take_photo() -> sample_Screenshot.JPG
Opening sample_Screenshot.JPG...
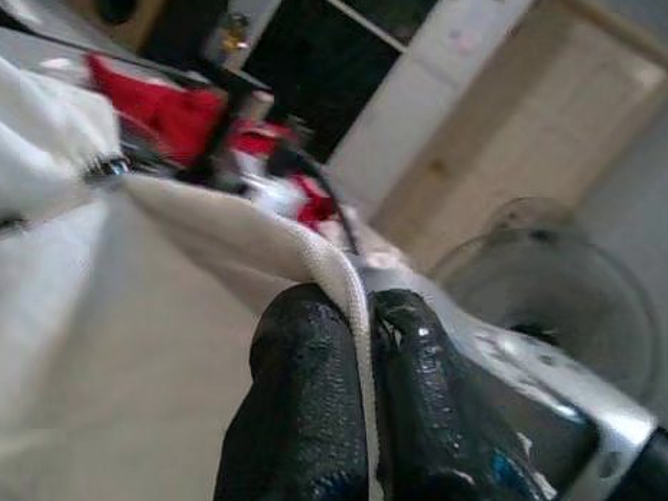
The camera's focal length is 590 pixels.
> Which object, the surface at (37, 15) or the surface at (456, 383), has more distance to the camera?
The surface at (37, 15).
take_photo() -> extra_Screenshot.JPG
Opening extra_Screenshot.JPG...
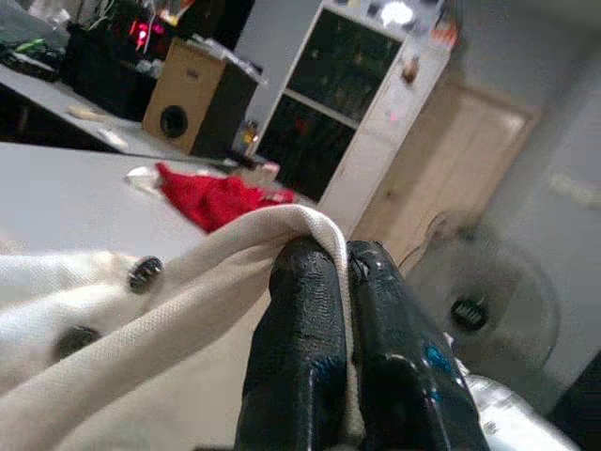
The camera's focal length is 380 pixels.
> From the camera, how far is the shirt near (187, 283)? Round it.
11 cm.
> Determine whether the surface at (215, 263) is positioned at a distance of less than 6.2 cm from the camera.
No.
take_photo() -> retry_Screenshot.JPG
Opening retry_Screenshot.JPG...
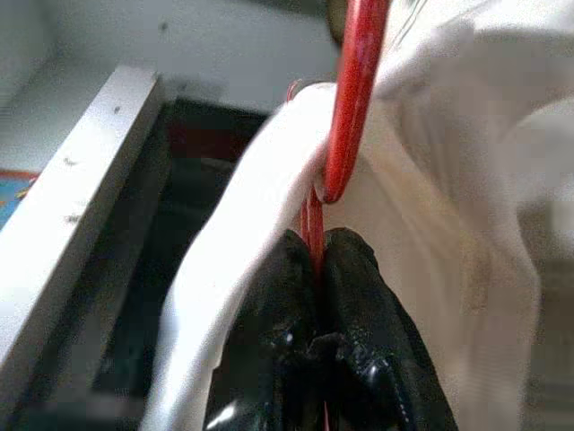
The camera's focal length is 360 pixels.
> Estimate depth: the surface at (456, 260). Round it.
14 cm.
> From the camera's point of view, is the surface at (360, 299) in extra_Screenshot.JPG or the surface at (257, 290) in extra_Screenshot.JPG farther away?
The surface at (257, 290) in extra_Screenshot.JPG.
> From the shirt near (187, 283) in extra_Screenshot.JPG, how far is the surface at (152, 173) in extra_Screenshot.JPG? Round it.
77 cm.
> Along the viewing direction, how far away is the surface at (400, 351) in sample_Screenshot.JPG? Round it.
7 cm.
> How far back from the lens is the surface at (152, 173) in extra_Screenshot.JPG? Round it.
81 cm.
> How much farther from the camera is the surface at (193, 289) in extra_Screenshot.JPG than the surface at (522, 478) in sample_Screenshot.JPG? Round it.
4 cm.
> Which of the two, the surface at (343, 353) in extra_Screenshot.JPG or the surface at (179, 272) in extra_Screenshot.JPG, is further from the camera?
The surface at (179, 272) in extra_Screenshot.JPG.
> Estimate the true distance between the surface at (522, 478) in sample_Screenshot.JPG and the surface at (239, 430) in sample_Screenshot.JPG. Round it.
3 cm.
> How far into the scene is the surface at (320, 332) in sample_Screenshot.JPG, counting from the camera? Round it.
7 cm.
